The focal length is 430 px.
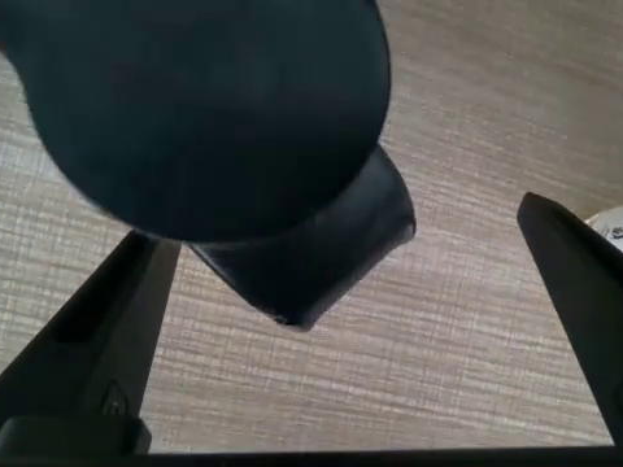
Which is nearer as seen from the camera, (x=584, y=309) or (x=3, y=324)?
(x=584, y=309)

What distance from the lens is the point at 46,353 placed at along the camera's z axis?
7.1cm

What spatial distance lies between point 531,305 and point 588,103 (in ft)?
0.31

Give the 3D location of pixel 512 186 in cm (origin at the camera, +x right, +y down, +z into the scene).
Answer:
(8.6, -2.1, 18.1)

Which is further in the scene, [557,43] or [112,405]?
[557,43]

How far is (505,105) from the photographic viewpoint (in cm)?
18.2

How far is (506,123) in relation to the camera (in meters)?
0.18

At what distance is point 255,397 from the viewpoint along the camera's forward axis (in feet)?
0.54

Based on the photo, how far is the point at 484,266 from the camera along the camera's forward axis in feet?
0.59

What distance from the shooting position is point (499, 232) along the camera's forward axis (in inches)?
7.08

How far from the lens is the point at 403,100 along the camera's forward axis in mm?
176

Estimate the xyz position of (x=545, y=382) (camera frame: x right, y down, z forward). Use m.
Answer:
(0.102, 0.065, 0.182)

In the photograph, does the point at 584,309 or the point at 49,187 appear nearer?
the point at 584,309

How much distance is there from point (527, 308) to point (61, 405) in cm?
17.7

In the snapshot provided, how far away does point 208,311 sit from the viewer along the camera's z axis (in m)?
0.16

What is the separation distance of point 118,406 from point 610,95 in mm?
224

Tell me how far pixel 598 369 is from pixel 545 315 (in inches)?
4.18

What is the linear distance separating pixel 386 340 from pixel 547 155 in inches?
4.23

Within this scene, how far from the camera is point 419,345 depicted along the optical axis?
0.17 metres

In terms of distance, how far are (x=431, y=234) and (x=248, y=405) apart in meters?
0.10

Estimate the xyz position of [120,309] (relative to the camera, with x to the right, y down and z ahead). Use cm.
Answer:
(-3.6, 1.4, 8.0)
